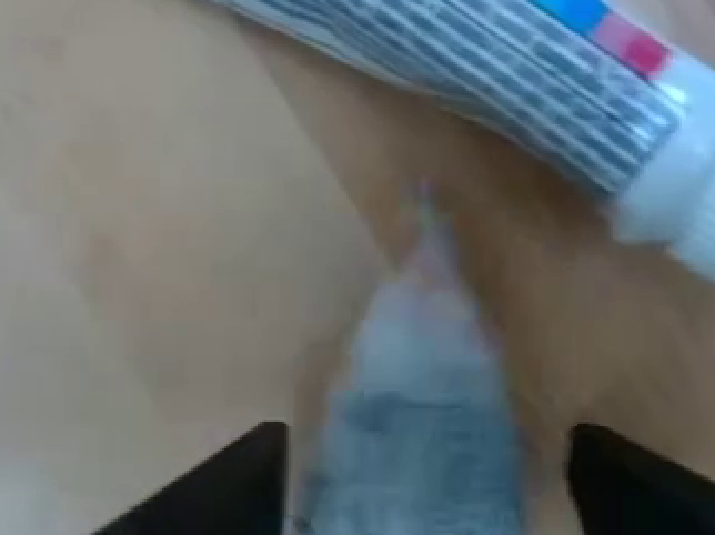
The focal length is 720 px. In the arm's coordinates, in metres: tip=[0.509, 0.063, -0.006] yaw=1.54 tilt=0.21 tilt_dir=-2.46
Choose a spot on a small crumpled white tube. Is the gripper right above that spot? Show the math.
Small crumpled white tube: pixel (407, 487)
Where the gripper would land: (433, 454)
Error right in the picture ~ -0.002 m
Error up in the picture ~ 0.001 m
Picture right, in the arm's axes = (cos(yaw), sin(yaw)) = (cos(1.54), sin(1.54)) = (0.031, 1.000)
Picture up, in the arm's axes = (-sin(yaw), cos(yaw)) = (-1.000, 0.031)
Move = error right * picture right + error up * picture up = -0.002 * (0.031, 1.000) + 0.001 * (-1.000, 0.031) = (-0.001, -0.002) m
Goal = tip + move = (0.509, 0.063) + (-0.001, -0.002) = (0.508, 0.061) m
Length of the move = sqrt((-0.001)**2 + (-0.002)**2) = 0.002 m
Lined up (within 0.02 m)? 0.002 < 0.02, so yes
